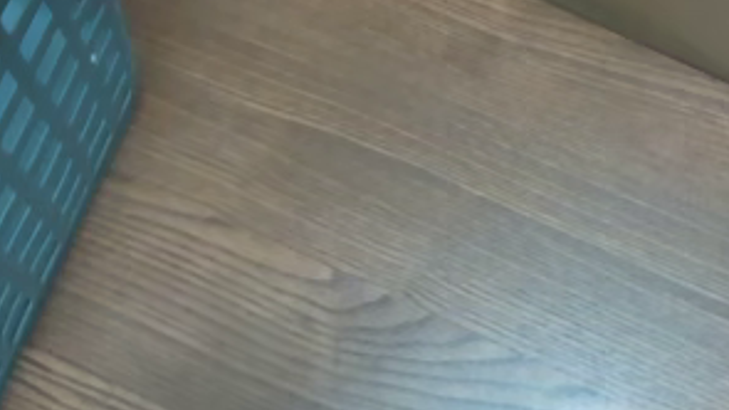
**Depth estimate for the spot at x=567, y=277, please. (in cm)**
about 52.9 centimeters

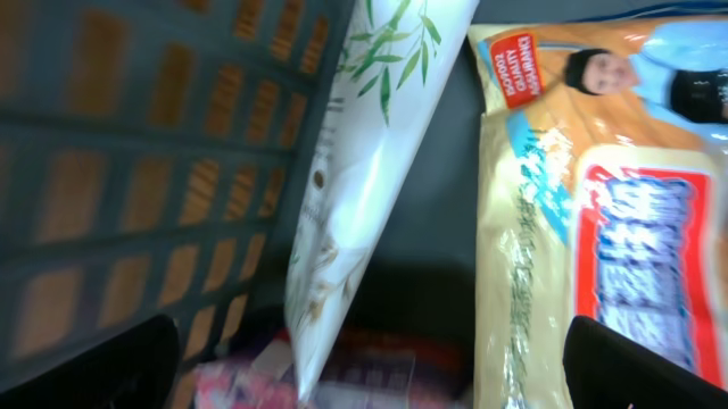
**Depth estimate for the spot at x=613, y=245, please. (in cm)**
about 13.3 centimeters

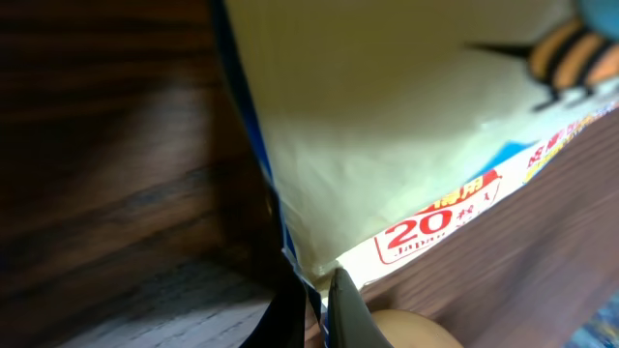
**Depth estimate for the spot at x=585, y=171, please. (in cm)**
about 20.4 centimeters

